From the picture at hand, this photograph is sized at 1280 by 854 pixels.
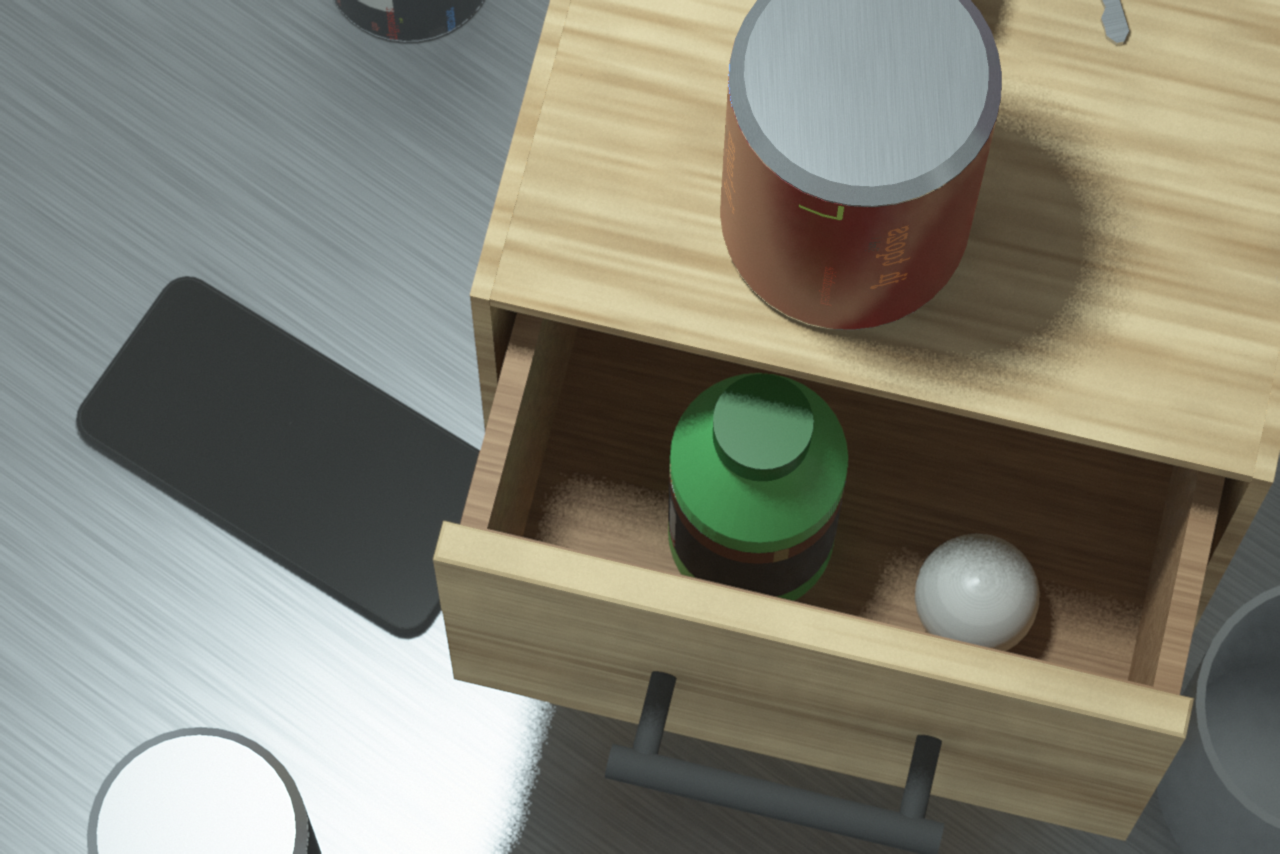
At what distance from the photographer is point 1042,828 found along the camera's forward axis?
4.722 ft

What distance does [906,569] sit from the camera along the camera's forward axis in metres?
1.299

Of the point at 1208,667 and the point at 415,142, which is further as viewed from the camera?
the point at 415,142

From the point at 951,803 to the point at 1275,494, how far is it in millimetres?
170

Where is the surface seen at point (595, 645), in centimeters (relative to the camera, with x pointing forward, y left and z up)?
(120.1, 1.3, -6.6)

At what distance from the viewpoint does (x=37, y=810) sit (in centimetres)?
144.0

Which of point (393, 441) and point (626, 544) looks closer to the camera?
point (626, 544)

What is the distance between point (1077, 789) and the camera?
1224mm

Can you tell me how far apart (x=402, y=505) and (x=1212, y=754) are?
0.319 meters

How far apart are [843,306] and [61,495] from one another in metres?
0.437

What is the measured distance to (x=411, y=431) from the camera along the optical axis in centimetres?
147.5

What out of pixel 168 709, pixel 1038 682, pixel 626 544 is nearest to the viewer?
pixel 1038 682

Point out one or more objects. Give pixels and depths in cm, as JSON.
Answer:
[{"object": "ball", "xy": [977, 592], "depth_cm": 125.6}, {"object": "bottle", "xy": [756, 485], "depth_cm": 120.1}]

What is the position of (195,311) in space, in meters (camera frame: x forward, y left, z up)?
(1.489, 0.167, 0.043)

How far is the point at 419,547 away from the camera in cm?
146.2

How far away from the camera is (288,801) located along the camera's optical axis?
52.32 inches

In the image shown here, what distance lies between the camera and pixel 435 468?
1471 millimetres

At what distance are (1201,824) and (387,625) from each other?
0.303 meters
